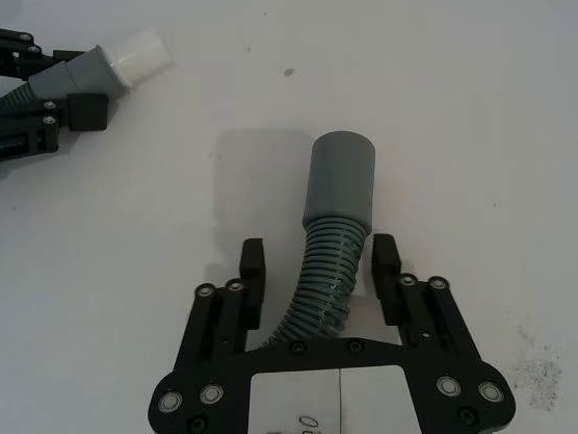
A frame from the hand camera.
Query: Depth-wise, which is further back, point <441, 318> or point <341, 32>?
Result: It's point <341, 32>.
Query: What is the distance between the camera and the ribbed hose at <327, 271>? Measure in inches.
Result: Approximately 6.0 in.
Query: need distance point <81, 159> to the ribbed hose at <327, 271>
Measure in inches.
Result: Roughly 5.4 in.
Query: Quick one: depth of the smooth collar at <341, 176>? Measure in inches.
Result: I'd say 6.1 in.
